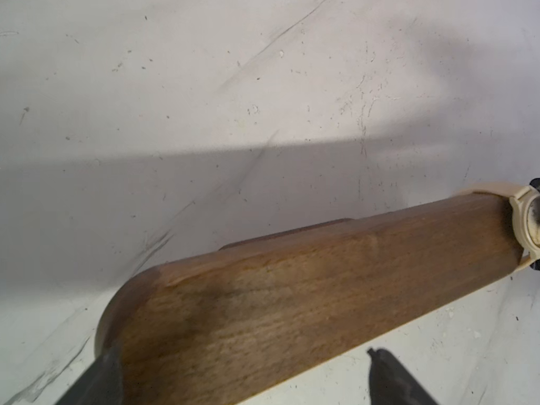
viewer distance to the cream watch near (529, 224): 20.8 cm
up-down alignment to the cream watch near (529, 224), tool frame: down by 3.3 cm
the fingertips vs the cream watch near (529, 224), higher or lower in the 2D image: lower
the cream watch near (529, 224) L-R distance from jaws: right by 16.4 cm
